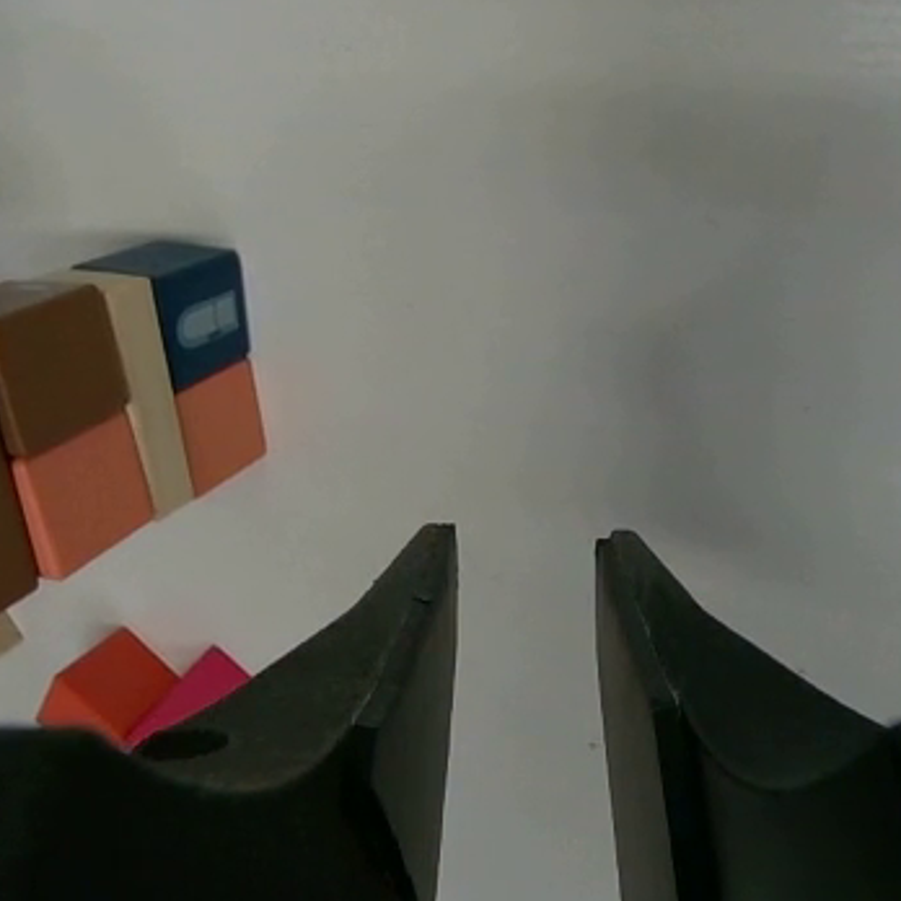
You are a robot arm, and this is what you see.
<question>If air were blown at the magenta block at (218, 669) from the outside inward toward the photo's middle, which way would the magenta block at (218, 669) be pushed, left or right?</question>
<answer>Right</answer>
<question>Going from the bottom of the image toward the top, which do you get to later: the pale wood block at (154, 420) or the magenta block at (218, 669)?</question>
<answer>The pale wood block</answer>
